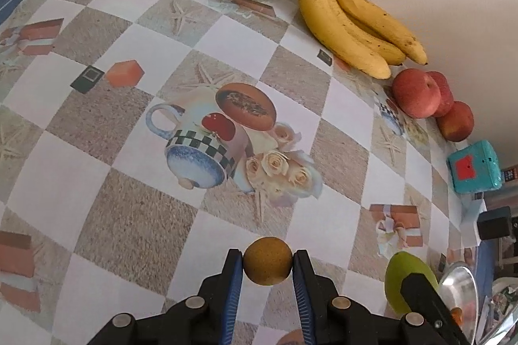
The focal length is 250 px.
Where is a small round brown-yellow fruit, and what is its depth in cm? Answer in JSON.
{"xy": [268, 259], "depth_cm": 11.1}
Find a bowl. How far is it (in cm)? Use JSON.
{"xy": [456, 287], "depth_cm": 26.6}
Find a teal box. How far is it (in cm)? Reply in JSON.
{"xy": [474, 167], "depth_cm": 28.9}
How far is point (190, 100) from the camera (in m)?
0.171
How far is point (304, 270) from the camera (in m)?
0.101
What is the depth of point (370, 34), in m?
0.274
